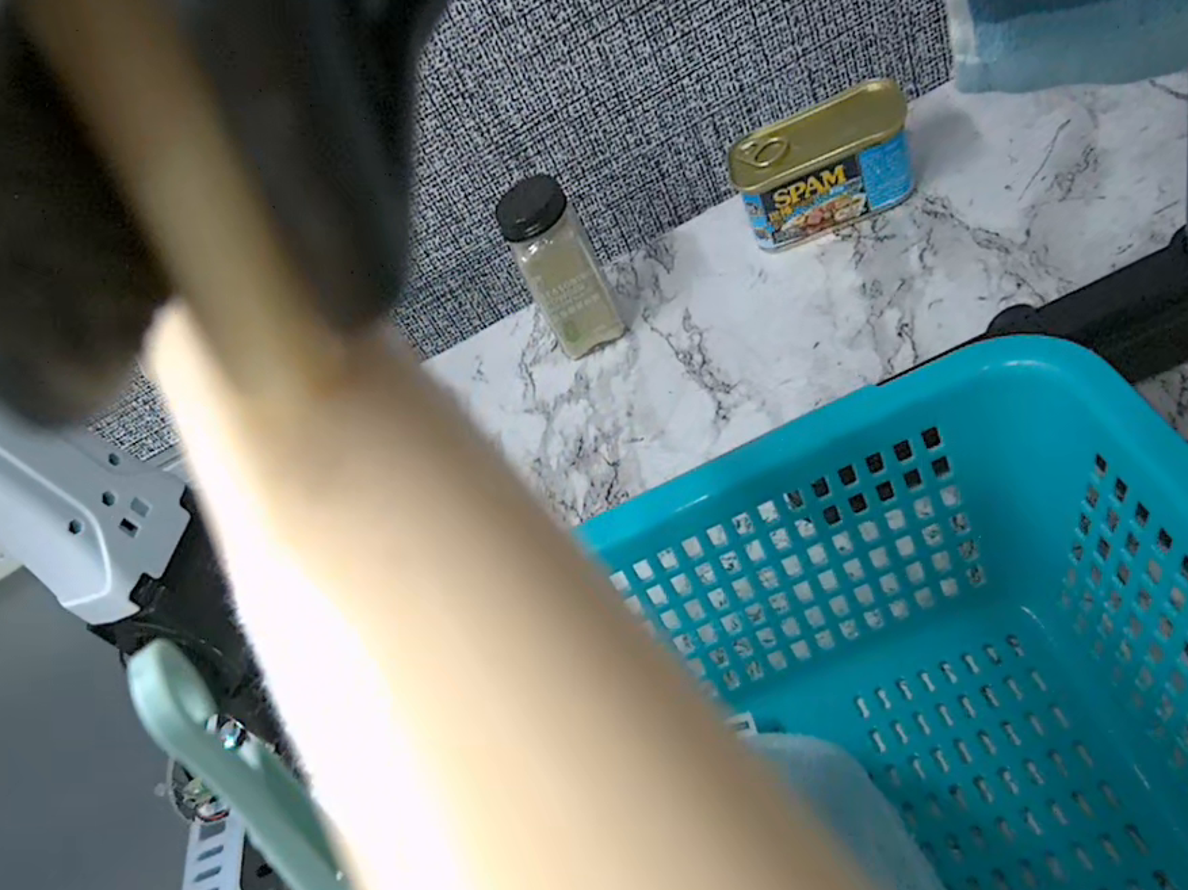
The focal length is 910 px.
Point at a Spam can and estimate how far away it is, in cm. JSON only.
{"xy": [813, 170], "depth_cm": 53.1}
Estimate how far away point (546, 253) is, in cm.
54.7
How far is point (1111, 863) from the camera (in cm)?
30.6
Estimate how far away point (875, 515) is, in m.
0.350
